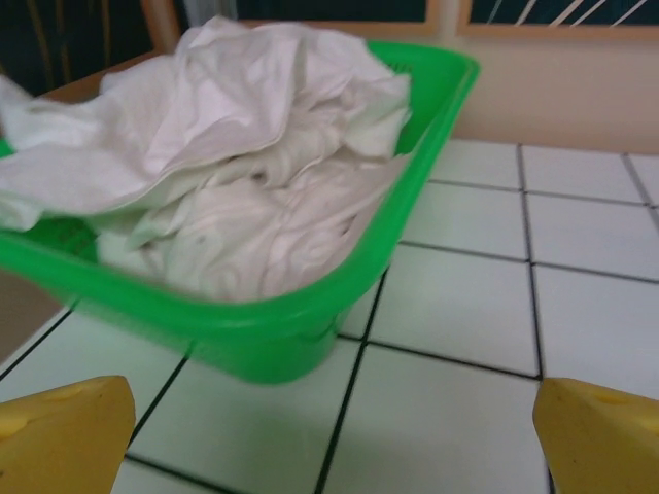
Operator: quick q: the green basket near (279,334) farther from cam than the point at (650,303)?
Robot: no
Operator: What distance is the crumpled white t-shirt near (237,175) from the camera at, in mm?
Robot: ~265 mm
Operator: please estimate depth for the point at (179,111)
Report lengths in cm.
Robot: ~30.9 cm
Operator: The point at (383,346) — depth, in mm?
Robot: ~243 mm
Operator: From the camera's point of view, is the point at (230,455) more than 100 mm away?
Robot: yes
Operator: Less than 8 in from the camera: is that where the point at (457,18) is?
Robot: no
